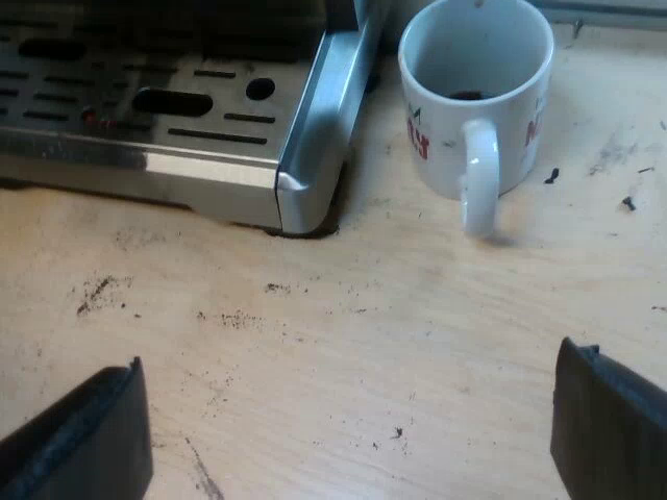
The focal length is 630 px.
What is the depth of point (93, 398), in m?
0.092
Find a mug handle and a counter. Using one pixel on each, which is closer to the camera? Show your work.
Mug handle: pixel (479, 182), depth ≈ 33.2 cm
Counter: pixel (344, 344), depth ≈ 38.5 cm
Comparison: 33.2 < 38.5
Answer: mug handle
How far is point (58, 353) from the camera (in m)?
0.413
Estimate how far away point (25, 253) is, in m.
0.455
